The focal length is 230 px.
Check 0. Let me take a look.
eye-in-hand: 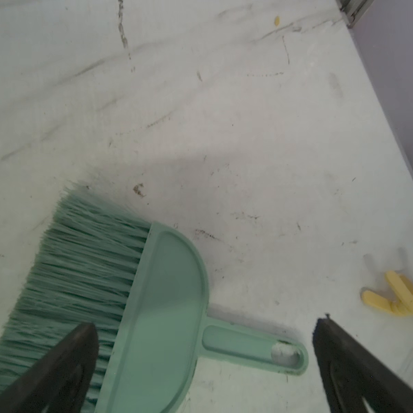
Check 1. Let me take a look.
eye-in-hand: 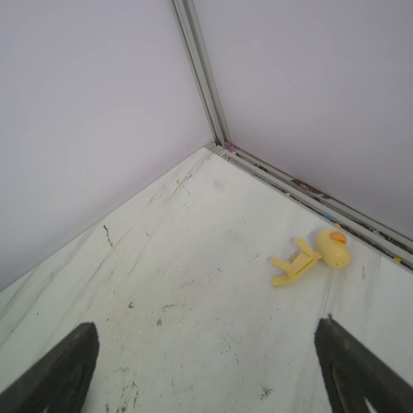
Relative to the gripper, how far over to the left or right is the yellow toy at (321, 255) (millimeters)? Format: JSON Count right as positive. {"right_mm": 141}
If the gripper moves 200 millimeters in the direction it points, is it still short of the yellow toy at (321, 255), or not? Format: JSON {"result": false}
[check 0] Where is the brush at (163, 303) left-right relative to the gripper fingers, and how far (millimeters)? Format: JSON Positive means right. {"right_mm": -26}
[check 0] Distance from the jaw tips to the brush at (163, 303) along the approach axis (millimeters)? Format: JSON {"result_mm": 52}
